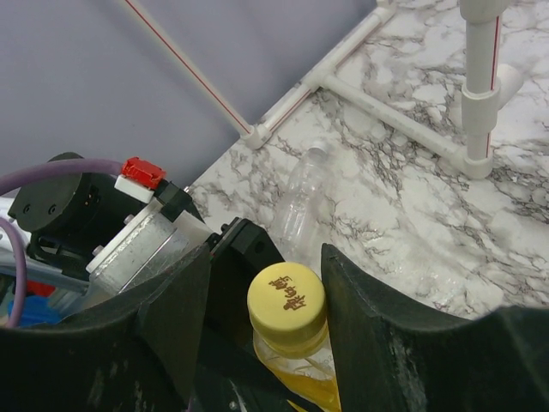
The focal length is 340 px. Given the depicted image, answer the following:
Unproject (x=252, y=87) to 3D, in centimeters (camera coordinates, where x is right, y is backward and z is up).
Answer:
(-5.4, -73.5, 26.6)

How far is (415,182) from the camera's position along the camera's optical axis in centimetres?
50.7

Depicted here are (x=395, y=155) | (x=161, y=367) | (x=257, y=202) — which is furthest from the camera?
(x=257, y=202)

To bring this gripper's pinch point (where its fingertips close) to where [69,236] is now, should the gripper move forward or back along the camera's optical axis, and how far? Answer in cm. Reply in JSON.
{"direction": "forward", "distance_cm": 5.8}

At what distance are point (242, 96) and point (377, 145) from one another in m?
0.33

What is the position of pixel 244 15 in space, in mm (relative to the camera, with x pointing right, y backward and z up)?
(-61, -632, 366)

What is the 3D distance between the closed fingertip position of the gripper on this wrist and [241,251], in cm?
5.2

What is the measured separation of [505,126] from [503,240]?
0.17 m

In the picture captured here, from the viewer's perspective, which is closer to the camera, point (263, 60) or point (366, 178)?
point (366, 178)

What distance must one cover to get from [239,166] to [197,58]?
0.22m

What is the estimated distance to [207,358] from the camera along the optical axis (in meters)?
0.19

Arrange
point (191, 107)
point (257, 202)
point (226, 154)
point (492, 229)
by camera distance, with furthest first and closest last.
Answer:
point (226, 154)
point (191, 107)
point (257, 202)
point (492, 229)

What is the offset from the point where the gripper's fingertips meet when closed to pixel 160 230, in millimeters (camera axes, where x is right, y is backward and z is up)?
(-47, -3, 9)

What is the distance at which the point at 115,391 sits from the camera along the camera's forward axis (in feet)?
0.21

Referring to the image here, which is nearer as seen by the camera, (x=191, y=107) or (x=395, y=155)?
(x=395, y=155)

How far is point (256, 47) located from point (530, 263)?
59.7 cm

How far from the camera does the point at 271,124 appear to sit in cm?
68.7

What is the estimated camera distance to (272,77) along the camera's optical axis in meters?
0.75

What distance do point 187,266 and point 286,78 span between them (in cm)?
73.0

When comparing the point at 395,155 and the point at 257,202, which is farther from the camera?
the point at 257,202

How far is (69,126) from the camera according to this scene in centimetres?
58.7

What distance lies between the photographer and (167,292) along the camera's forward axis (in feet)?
0.30

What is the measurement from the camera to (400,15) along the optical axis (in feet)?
2.22

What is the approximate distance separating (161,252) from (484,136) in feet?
1.25

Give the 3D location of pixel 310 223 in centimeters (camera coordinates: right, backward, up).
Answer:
(5.6, -56.4, -2.5)

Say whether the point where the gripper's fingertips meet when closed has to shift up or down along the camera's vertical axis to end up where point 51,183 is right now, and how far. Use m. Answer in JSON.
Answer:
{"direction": "up", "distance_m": 0.035}

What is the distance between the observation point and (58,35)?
504mm
